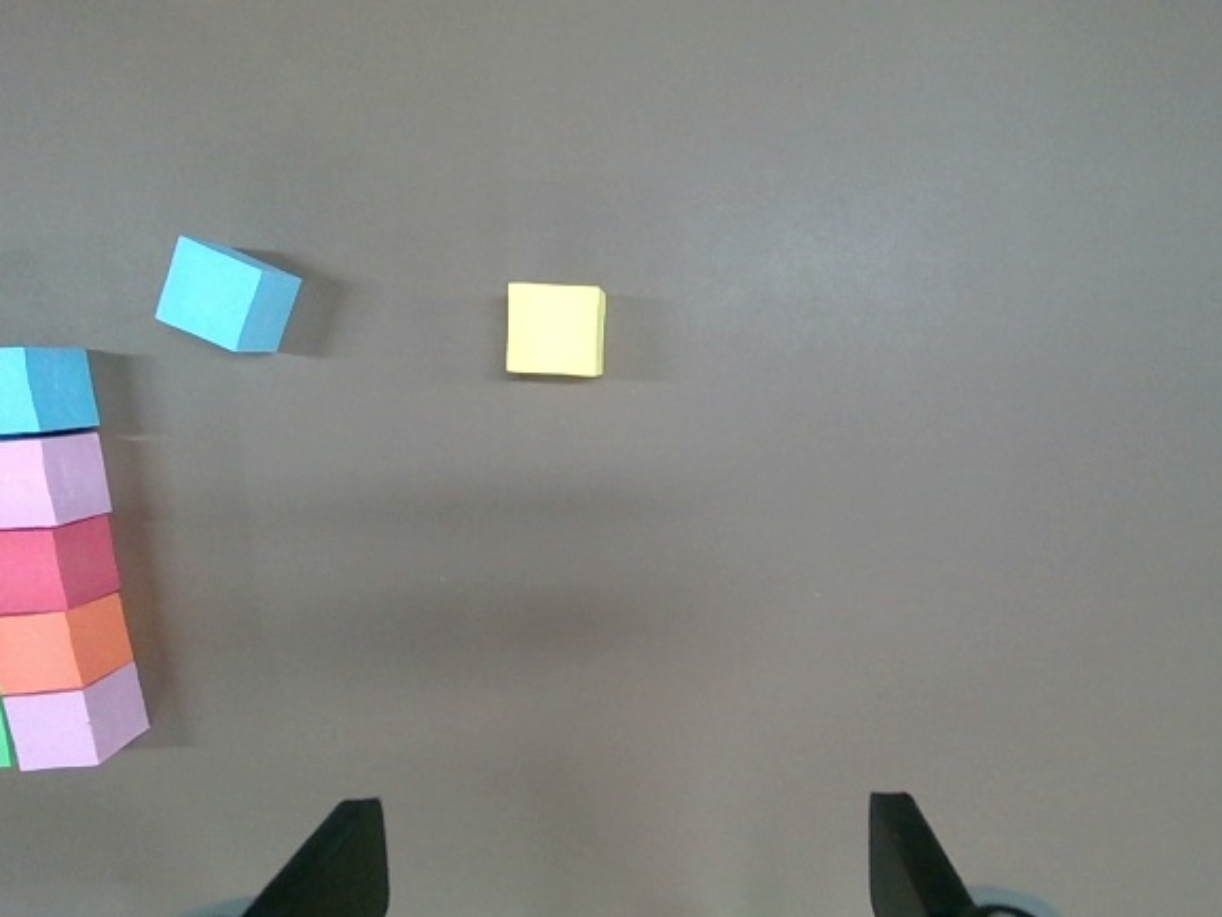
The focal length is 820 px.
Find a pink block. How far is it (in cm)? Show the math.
Location: (58, 729)
Endpoints: (70, 690), (90, 766)
Apparent size = √((90 - 70)² + (766 - 690)²) = 79 px
Actual size ≈ 6.1 cm
Depth = focal length × actual size / apparent size = 820 × 6.1 / 79 = 63.3 cm
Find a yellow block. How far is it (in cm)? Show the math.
Location: (553, 318)
Endpoints: (509, 327), (602, 331)
Apparent size = √((602 - 509)² + (331 - 327)²) = 93 px
Actual size ≈ 6.4 cm
Depth = focal length × actual size / apparent size = 820 × 6.4 / 93 = 56.4 cm
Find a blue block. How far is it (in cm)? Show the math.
Location: (227, 297)
Endpoints: (212, 341), (242, 253)
Apparent size = √((242 - 212)² + (341 - 253)²) = 93 px
Actual size ≈ 6.4 cm
Depth = focal length × actual size / apparent size = 820 × 6.4 / 93 = 56.4 cm
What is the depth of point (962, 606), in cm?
65.7
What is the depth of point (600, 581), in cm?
65.3
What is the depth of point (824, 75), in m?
0.584
